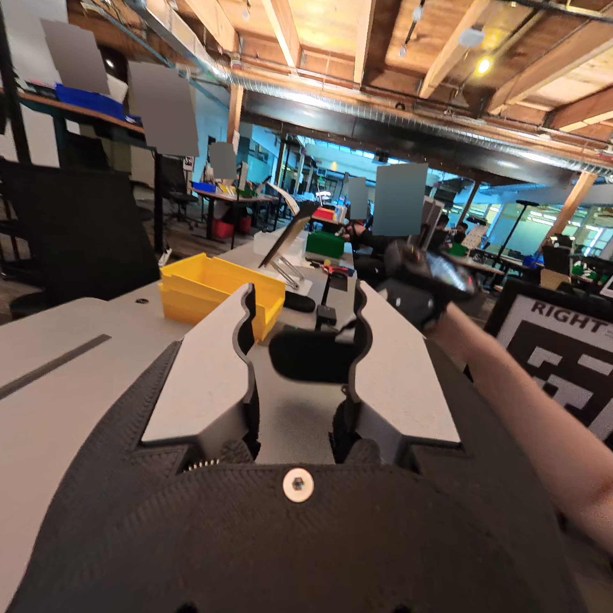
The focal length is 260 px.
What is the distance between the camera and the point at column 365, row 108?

It's about 489.3 cm away.

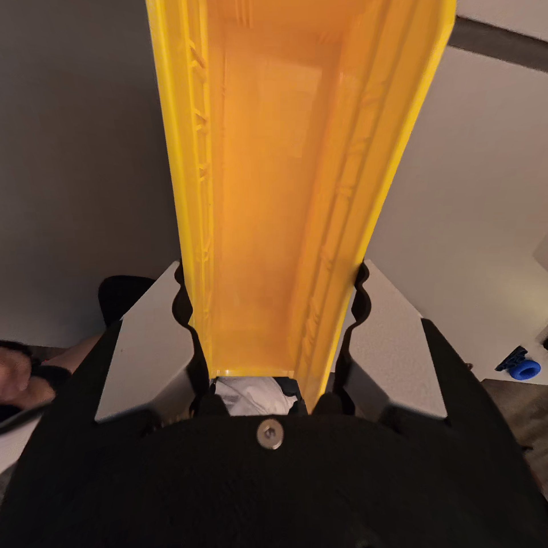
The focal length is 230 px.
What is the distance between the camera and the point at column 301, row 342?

It's about 21.9 cm away.

